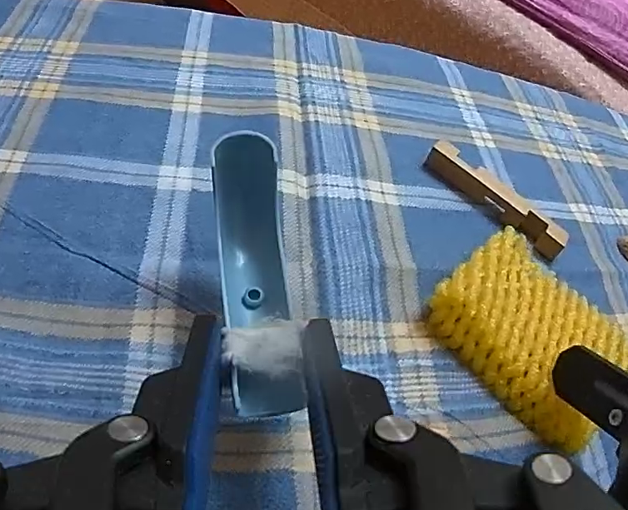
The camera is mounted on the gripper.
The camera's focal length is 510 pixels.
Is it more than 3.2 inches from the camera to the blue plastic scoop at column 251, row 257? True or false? true
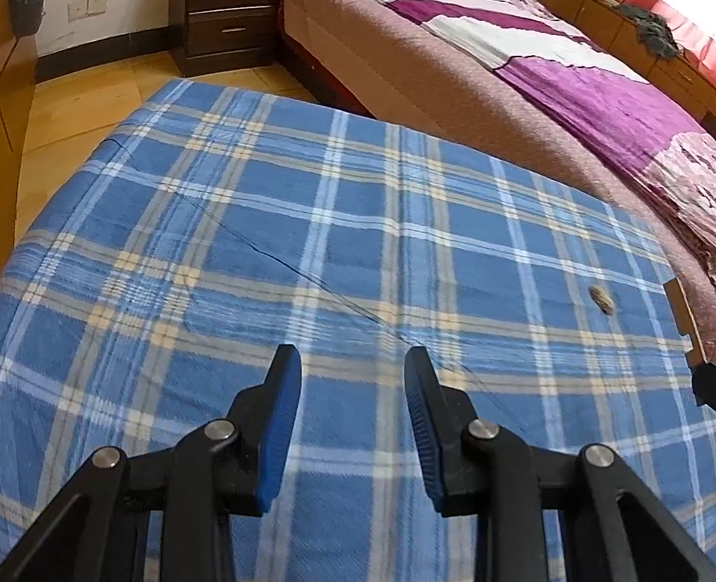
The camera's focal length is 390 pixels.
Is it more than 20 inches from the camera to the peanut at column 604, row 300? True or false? false
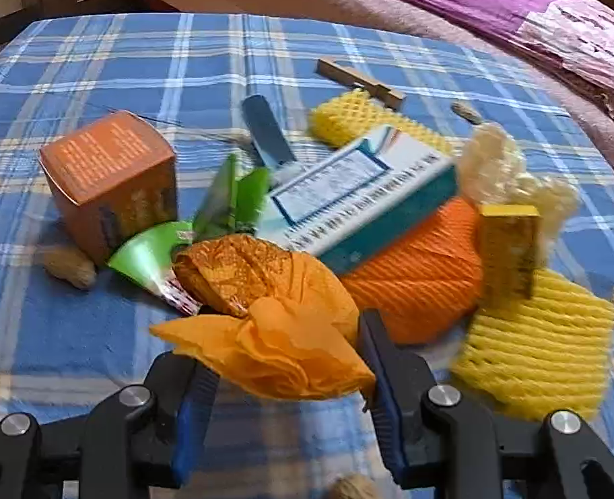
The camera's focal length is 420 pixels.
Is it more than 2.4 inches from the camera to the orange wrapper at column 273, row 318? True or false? true
